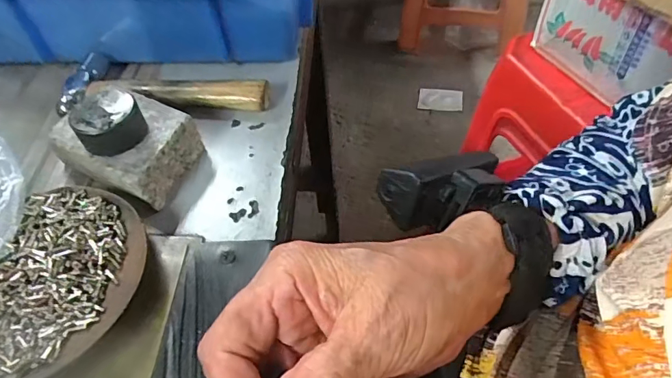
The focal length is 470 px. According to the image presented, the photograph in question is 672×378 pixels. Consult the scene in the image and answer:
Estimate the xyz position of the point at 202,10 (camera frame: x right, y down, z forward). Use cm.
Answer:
(-9.4, -12.7, 33.1)

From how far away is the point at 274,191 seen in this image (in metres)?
0.291

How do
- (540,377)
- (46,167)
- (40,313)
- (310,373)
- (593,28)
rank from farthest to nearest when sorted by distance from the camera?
(593,28), (46,167), (540,377), (40,313), (310,373)

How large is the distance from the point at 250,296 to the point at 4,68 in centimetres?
35.0

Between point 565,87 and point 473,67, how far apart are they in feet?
3.399

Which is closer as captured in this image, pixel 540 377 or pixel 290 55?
pixel 540 377

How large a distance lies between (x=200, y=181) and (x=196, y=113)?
0.062m

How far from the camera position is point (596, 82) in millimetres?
504

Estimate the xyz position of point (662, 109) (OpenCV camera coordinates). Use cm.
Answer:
(18.4, -4.5, 26.3)

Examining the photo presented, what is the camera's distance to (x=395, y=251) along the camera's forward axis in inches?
7.19

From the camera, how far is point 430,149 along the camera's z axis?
51.29 inches

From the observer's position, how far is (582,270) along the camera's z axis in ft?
0.805

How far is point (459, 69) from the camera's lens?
1510mm

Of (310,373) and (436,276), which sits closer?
(310,373)

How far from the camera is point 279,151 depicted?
0.311m

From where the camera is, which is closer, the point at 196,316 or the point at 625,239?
the point at 196,316

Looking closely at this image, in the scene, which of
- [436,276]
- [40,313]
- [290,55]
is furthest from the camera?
[290,55]

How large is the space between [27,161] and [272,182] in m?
0.170

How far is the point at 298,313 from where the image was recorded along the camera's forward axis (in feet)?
0.565

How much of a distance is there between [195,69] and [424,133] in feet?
3.288

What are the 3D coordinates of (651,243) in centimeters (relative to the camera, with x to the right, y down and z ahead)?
(14.1, 2.4, 20.9)

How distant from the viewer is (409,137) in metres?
1.307

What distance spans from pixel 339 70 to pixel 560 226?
1.227m
